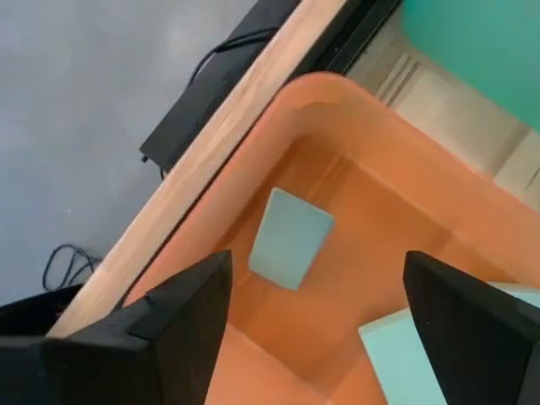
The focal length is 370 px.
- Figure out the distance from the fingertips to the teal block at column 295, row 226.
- 5.2 cm
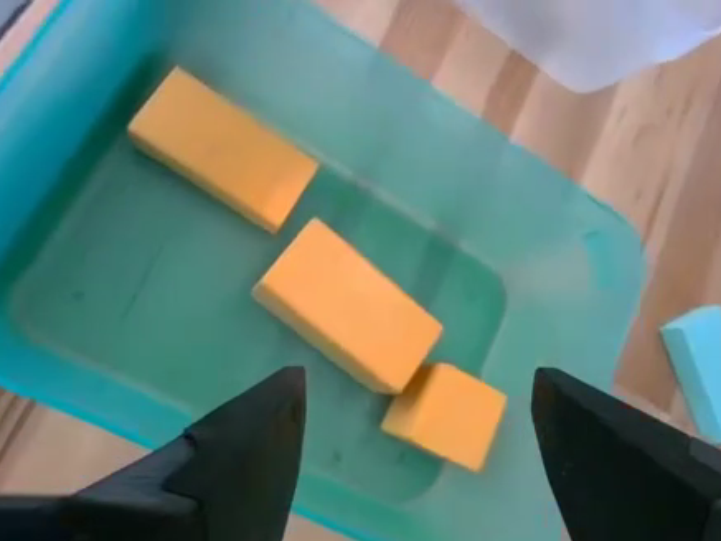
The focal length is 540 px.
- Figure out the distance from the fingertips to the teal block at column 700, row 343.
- 20.0 cm
